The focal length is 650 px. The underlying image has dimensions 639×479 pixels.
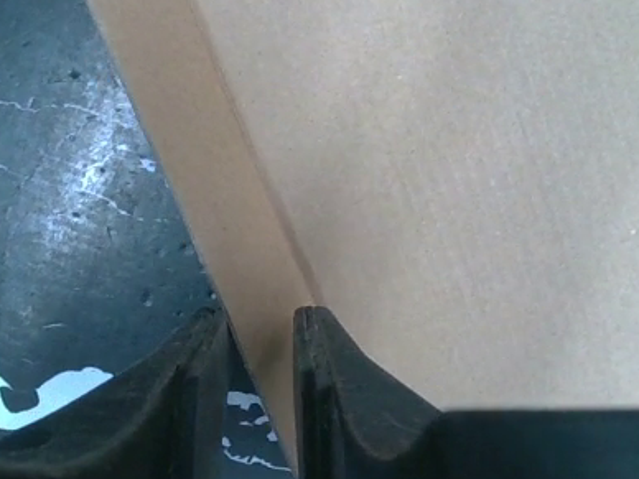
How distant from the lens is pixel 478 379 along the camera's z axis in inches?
6.67

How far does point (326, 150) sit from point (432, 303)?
47 mm

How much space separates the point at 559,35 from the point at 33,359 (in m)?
0.154

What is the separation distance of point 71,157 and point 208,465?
3.41 inches

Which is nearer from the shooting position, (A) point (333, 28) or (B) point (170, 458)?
(B) point (170, 458)

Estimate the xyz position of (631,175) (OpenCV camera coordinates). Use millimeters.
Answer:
(77, -16, 163)

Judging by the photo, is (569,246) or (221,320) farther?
(569,246)

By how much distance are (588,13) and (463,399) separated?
10.0 cm

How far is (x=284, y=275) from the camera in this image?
162mm

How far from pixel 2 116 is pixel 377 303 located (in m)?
0.104

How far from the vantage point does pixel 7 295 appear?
0.532 feet

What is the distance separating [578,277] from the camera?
166mm

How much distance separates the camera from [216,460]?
125 mm

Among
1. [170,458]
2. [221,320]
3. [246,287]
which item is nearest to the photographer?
[170,458]

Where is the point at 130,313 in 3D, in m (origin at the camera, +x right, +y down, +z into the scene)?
(-0.049, 0.019, 0.165)

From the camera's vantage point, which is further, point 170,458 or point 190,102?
point 190,102

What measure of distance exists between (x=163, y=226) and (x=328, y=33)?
6.2cm

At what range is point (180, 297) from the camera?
6.53 inches

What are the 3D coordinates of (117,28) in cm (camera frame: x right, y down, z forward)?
(-4.8, -5.0, 15.1)

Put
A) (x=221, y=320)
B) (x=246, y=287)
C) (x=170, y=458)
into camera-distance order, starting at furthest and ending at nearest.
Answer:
(x=246, y=287) → (x=221, y=320) → (x=170, y=458)

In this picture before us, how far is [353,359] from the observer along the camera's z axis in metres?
0.105

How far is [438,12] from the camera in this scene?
0.153 m

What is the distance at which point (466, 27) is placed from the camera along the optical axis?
0.154 m
